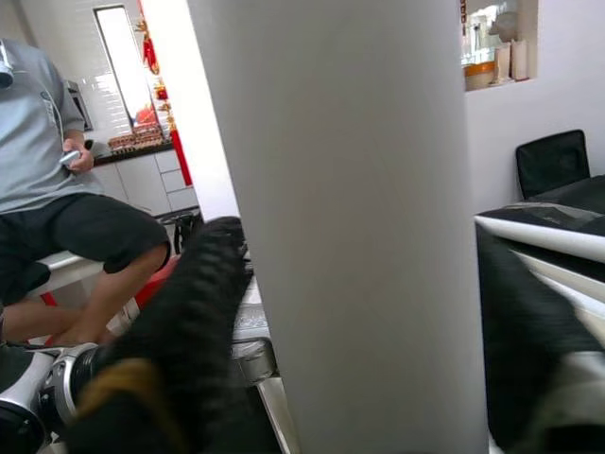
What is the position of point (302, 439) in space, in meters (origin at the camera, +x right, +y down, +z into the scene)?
(0.000, 0.035, 0.063)

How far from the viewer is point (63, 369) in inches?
11.94

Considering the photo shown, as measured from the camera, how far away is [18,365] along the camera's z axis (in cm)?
30.6

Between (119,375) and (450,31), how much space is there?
0.226 feet

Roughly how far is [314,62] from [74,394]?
1.107ft

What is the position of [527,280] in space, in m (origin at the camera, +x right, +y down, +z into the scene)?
(0.036, 0.009, 0.061)

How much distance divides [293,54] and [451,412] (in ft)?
0.187

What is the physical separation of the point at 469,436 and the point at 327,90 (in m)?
0.060

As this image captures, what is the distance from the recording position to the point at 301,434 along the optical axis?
0.206 ft

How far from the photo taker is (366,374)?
56 millimetres

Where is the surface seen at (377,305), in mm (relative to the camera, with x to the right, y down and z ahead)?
(10, 11, 52)

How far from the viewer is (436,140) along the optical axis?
44 millimetres

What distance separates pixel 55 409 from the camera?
0.291m

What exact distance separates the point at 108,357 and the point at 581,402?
77 mm

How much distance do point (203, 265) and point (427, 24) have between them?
5.9cm

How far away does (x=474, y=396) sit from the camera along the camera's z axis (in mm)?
61

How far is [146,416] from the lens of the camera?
0.061m

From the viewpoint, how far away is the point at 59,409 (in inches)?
11.43
